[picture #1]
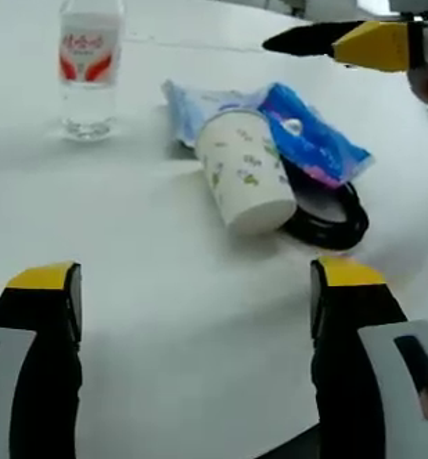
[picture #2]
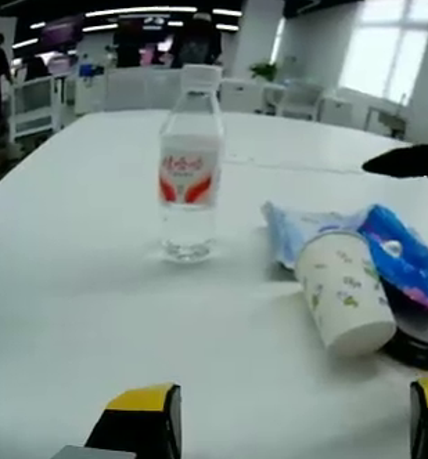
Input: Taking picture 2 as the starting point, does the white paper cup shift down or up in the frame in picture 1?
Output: up
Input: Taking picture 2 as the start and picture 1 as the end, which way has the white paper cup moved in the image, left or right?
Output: left
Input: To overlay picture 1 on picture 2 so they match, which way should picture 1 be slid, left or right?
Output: right
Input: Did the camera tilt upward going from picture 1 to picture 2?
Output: yes
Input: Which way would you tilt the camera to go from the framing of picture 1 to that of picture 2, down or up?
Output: up
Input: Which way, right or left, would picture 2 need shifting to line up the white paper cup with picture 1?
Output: left
